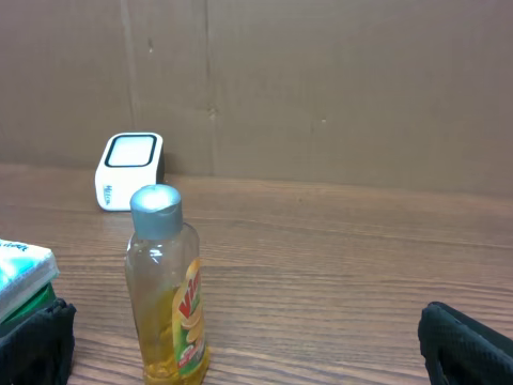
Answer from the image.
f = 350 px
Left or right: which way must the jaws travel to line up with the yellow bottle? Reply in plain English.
With the gripper as reference, the yellow bottle sits to the left.
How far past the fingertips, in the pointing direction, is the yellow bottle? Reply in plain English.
Only counting the approach direction, the yellow bottle is forward of the fingertip plane by 10.5 cm.
